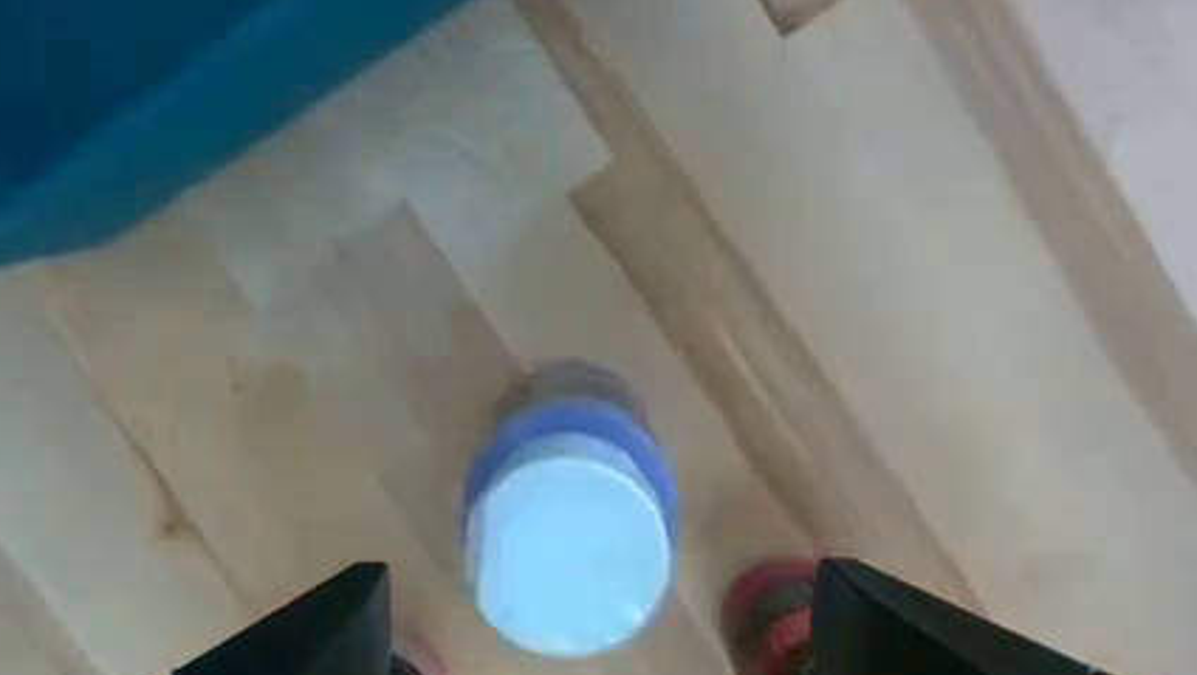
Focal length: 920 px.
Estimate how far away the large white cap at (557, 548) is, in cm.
12.0
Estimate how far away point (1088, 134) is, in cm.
19.8
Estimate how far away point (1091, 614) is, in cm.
21.7
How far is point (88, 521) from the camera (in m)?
0.227
